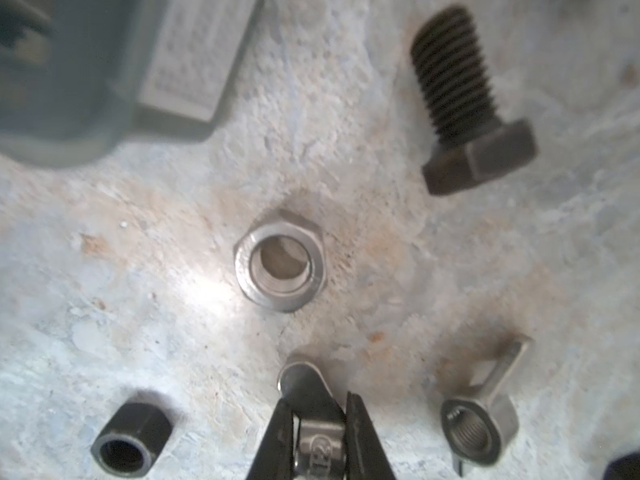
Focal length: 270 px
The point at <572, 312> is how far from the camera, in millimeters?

Roughly 88 mm.

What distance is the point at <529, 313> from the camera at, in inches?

Roughly 3.5 in.

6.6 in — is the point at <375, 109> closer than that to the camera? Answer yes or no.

Yes.

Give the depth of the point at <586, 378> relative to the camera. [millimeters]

Roughly 94 mm.

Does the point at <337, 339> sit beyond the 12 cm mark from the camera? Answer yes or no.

No.

